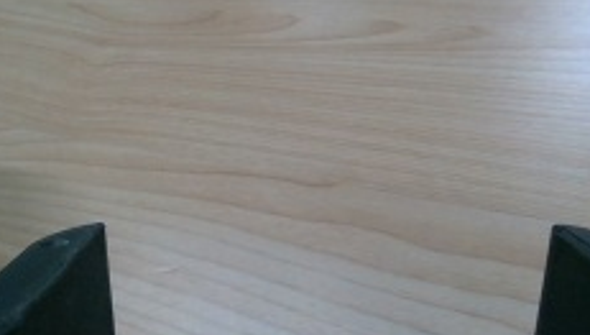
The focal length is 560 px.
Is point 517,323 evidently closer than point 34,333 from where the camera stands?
No

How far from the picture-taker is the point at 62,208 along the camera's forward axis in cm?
21.6

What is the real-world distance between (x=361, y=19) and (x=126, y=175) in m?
0.127

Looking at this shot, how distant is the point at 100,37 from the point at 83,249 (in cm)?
23.1

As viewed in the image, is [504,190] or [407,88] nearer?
[504,190]

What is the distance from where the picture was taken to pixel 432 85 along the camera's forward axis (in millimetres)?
224

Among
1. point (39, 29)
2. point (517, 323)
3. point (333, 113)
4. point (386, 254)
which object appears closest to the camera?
point (517, 323)

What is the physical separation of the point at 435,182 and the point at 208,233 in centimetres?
8.1

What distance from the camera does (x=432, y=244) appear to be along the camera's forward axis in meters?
0.177

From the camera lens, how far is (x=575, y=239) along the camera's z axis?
0.091m

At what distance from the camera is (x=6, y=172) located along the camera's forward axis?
0.236m

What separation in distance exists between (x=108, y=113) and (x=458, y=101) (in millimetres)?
150

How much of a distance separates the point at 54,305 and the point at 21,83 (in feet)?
0.775

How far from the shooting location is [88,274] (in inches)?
3.42

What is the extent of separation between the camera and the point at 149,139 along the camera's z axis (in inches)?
9.20

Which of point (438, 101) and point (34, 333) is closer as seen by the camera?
point (34, 333)

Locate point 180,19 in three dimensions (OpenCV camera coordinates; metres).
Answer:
(-0.059, -0.075, 0.289)

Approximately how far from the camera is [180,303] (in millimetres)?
178

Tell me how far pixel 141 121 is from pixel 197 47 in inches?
2.00

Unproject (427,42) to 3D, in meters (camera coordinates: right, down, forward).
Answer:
(0.056, -0.052, 0.243)

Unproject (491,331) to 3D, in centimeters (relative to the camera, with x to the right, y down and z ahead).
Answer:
(5.6, 4.6, 15.5)

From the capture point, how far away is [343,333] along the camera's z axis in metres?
0.161

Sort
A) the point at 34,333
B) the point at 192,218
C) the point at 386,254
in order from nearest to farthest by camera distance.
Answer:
the point at 34,333
the point at 386,254
the point at 192,218
